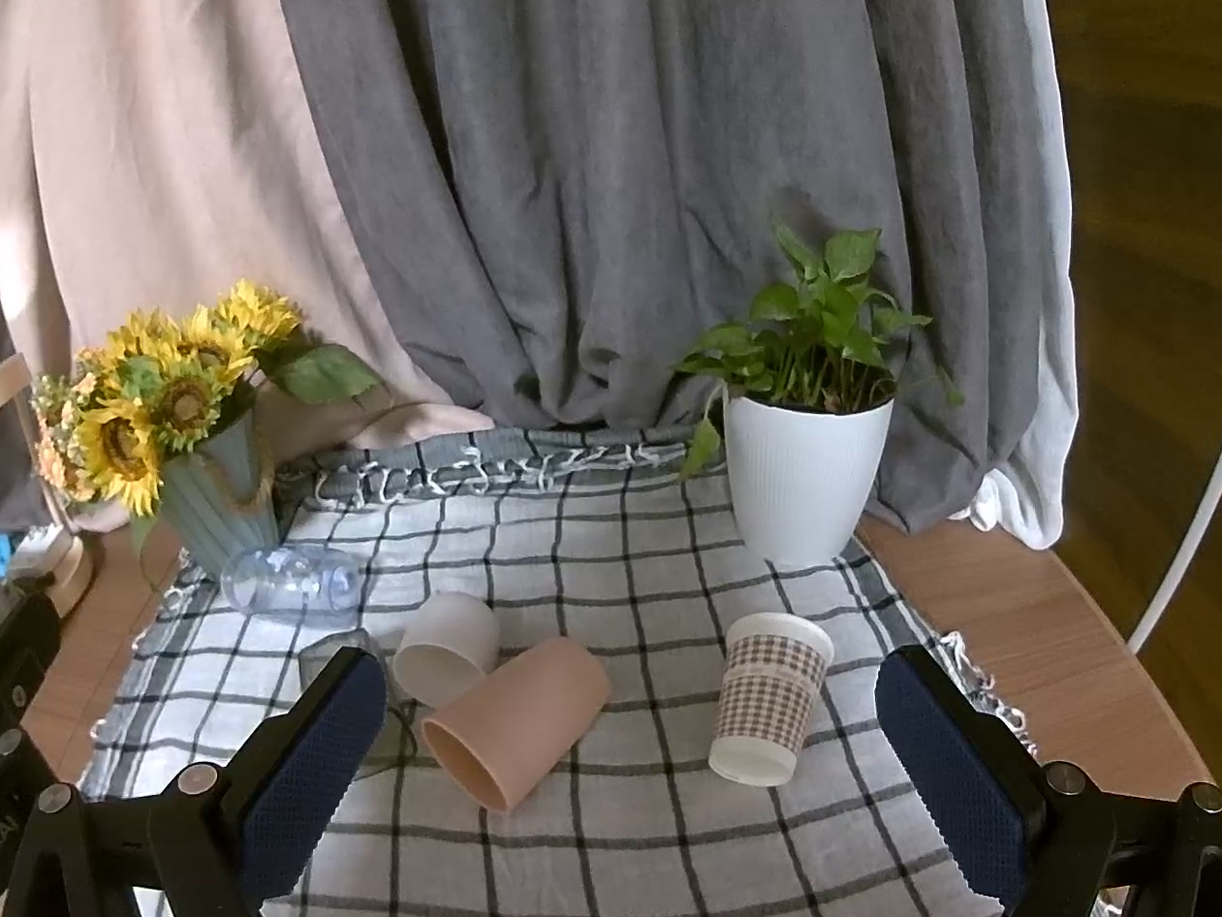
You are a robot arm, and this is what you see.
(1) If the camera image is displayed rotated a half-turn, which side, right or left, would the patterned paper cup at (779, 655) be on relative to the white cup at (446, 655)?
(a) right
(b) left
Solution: (b)
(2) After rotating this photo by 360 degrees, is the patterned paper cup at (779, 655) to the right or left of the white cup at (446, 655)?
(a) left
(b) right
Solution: (b)
